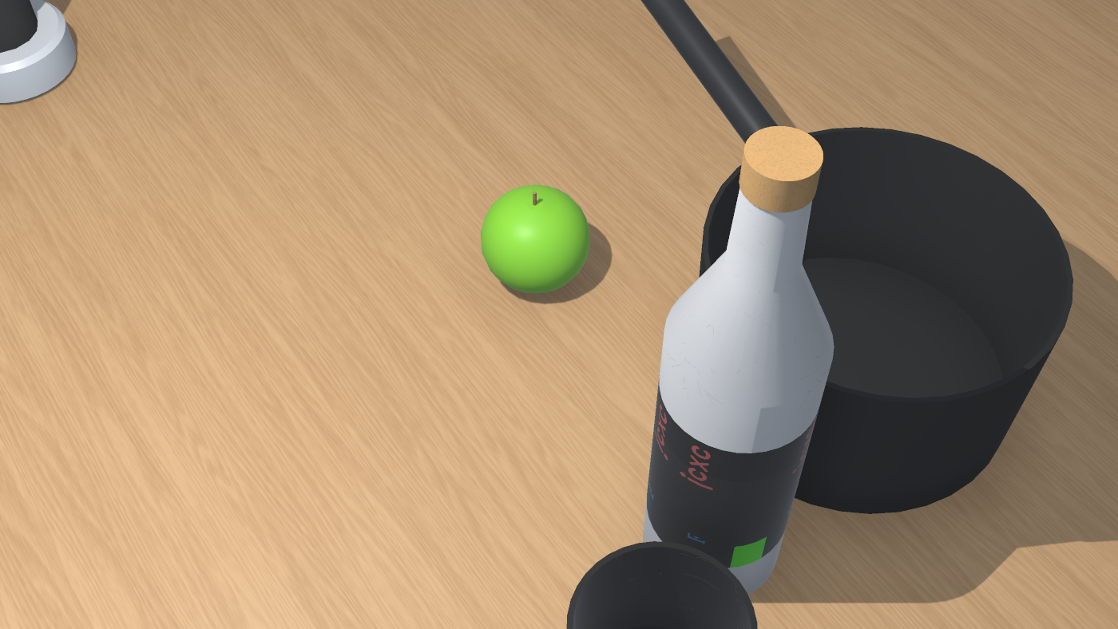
> Estimate how far the pot at (903,297) lies from the bottle at (743,373) in the physical scene. Answer in millimeters.
Roughly 318 mm
> Range to the bottle at (743,373) in millimeters?
Roughly 547 mm
> Camera distance of the pot at (903,297) in millimeters?
Roughly 830 mm
